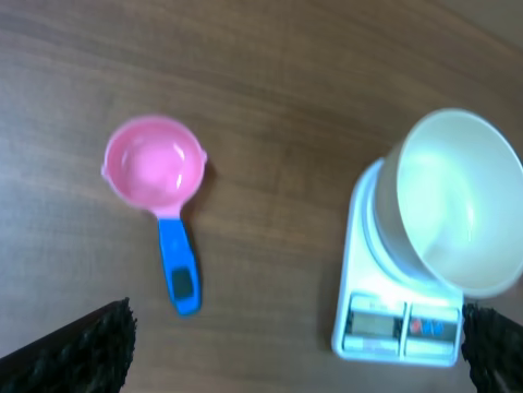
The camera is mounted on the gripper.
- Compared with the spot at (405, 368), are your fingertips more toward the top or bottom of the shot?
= top
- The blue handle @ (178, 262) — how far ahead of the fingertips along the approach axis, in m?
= 0.166
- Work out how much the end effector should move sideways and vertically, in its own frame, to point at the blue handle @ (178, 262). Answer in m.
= left: 0.104, down: 0.103
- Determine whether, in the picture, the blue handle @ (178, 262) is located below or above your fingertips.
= above
